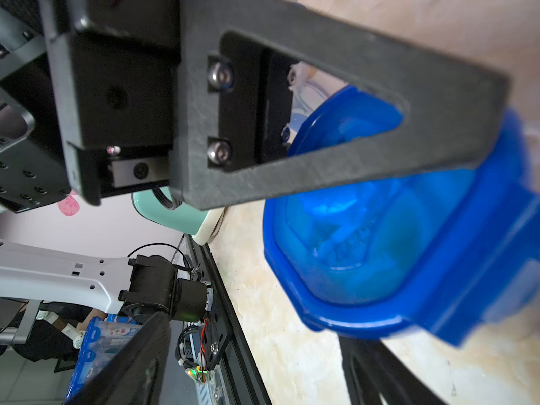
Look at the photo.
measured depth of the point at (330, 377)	21.6 cm
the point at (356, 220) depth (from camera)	7.9 cm
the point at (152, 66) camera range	6.8 cm
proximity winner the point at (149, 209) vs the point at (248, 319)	The point at (248, 319)
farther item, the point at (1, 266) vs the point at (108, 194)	The point at (1, 266)
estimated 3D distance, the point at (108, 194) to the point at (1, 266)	32.0 cm
